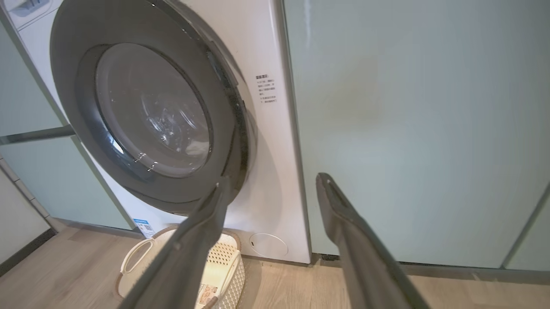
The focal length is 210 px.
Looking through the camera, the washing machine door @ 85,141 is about 49.1 centimeters away.
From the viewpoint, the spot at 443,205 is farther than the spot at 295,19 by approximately 9.2 centimeters.
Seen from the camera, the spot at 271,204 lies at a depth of 48.3 centimeters.
